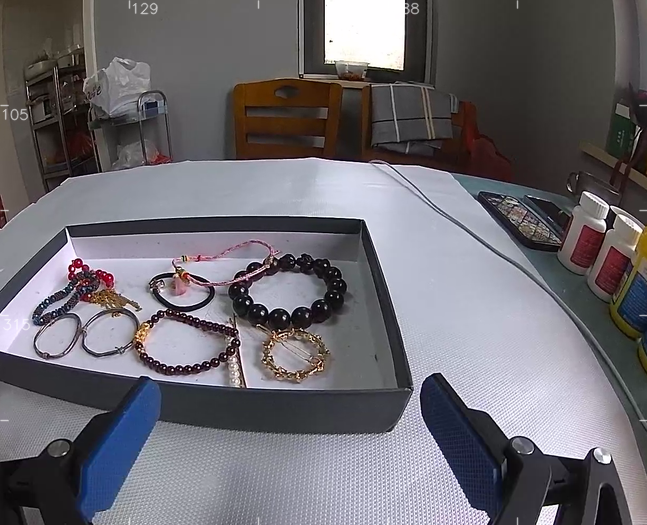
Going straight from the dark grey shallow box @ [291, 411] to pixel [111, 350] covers 13.2 cm.
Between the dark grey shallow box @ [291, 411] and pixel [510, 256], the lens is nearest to the dark grey shallow box @ [291, 411].
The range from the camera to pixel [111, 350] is 17.4 cm.
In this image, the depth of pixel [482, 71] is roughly 102.5 cm.
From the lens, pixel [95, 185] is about 48.2 cm away.
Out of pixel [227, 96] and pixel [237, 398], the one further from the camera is pixel [227, 96].
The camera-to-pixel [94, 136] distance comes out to 114.2 cm.
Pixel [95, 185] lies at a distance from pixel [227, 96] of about 83.7 cm.
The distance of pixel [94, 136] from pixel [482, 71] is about 169.3 cm.
